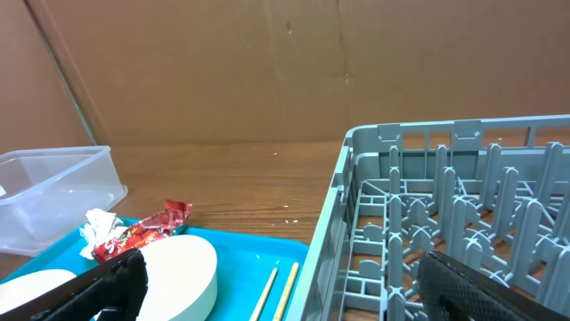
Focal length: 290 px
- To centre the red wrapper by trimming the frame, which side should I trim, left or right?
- Right.
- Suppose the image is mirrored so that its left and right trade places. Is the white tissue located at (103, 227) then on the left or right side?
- Right.
